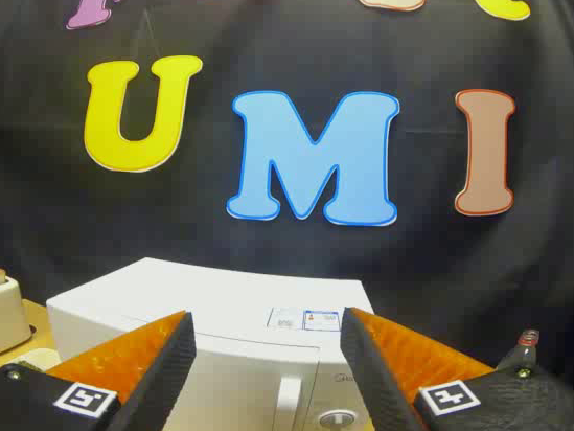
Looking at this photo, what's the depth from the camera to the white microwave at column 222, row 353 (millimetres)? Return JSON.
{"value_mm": 302}
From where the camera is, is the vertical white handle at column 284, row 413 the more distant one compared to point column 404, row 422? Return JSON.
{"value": true}
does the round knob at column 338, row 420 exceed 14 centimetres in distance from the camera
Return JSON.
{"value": true}
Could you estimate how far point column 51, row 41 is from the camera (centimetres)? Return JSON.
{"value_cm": 67.9}
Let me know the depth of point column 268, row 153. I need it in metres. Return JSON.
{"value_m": 0.637}
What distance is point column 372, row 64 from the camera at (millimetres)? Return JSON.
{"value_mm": 609}
